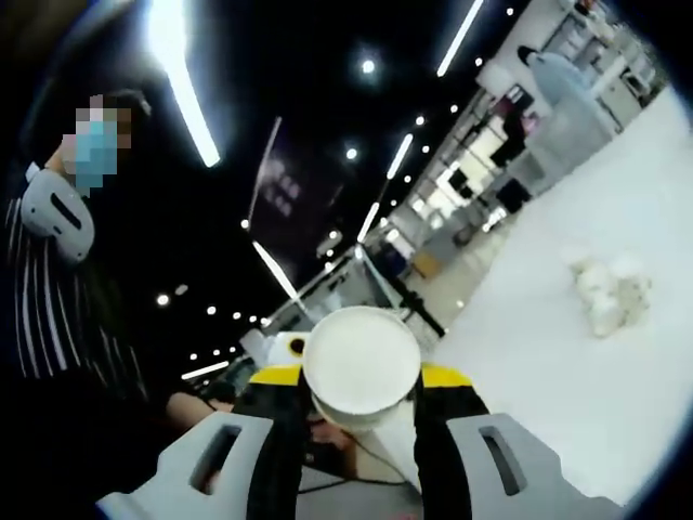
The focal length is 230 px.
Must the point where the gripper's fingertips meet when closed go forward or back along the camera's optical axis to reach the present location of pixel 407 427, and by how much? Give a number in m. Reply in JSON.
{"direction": "forward", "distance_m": 0.265}

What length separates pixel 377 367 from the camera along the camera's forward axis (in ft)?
0.298

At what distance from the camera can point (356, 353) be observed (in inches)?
3.78

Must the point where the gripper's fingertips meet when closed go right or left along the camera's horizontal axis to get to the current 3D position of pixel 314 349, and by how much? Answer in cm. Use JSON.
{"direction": "left", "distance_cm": 3.1}

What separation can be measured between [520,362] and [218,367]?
6409mm

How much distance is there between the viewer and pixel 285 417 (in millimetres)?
59

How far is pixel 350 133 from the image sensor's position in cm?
315.7

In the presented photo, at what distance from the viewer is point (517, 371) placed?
29.1 centimetres

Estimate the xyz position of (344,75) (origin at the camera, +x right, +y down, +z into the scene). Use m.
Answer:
(-0.164, -2.308, 2.109)

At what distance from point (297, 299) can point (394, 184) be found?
152.73 inches

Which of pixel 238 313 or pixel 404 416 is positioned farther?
pixel 238 313

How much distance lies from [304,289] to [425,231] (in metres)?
3.409

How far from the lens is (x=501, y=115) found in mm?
1959

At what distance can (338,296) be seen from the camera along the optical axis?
607.4 cm

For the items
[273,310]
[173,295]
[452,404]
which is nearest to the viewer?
[452,404]

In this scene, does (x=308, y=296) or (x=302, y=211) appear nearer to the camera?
(x=302, y=211)

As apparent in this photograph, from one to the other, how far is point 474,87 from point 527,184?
3.927 m

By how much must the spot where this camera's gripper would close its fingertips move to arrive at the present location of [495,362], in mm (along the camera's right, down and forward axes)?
(257, 137, 236)

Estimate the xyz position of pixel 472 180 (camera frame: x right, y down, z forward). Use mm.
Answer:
(2608, -1912, 4546)

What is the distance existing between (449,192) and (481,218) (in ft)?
3.138

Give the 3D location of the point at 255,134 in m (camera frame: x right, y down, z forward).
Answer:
(-1.129, -1.415, 2.046)

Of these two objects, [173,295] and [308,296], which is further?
[308,296]

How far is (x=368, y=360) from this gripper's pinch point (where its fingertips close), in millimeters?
37

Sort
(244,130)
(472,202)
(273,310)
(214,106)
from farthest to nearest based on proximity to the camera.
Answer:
(273,310), (472,202), (244,130), (214,106)

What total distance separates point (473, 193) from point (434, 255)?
1.682 meters

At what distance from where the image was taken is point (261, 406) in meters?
0.061

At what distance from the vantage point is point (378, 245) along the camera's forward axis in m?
5.896
